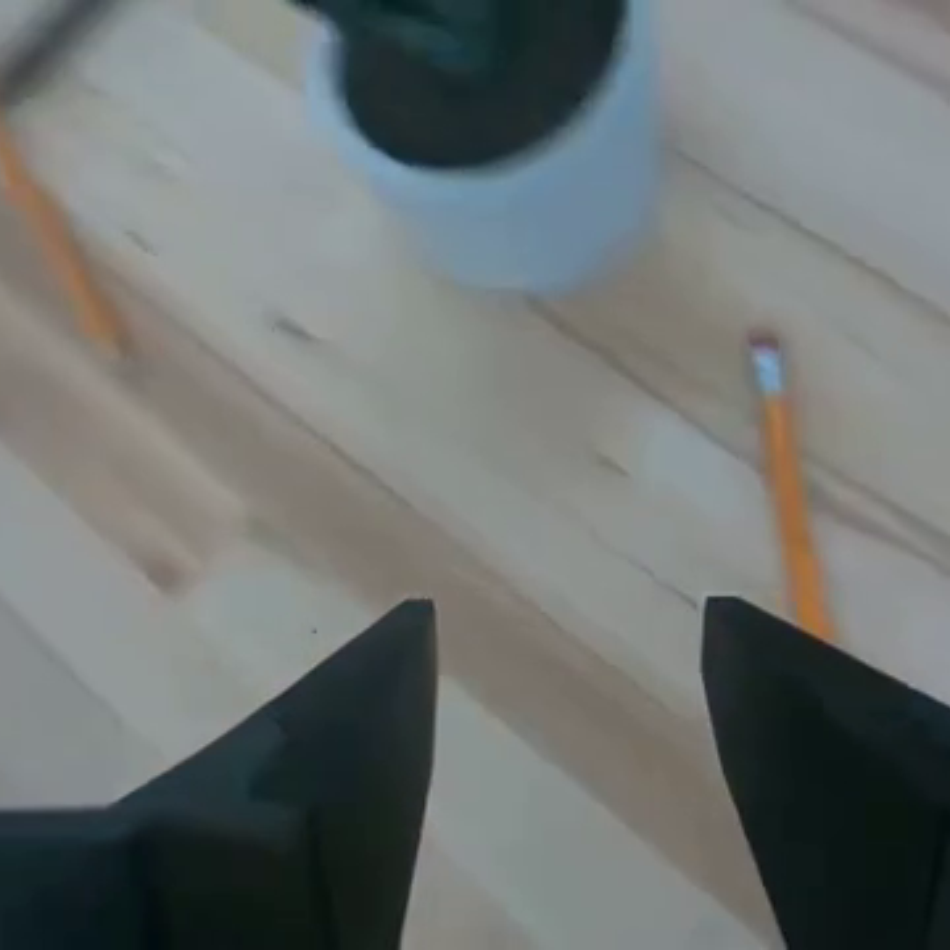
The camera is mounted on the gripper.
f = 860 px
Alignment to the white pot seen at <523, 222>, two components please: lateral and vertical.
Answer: left: 0.2 cm, up: 3.8 cm
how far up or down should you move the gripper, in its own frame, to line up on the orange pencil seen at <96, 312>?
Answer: up: 0.1 cm
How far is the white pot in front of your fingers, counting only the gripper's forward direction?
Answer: 15.6 cm
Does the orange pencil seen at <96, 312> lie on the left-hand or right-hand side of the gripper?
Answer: left
